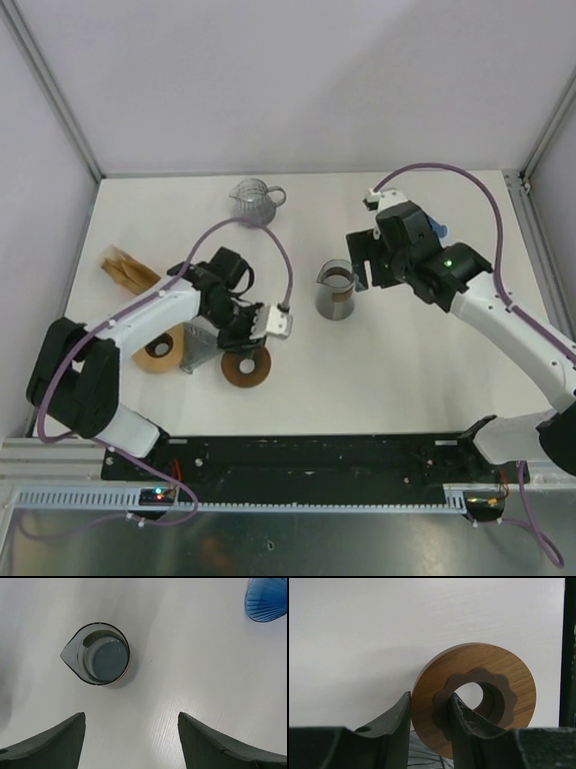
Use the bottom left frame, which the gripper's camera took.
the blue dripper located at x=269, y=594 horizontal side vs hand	right
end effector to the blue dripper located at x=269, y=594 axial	10 inches
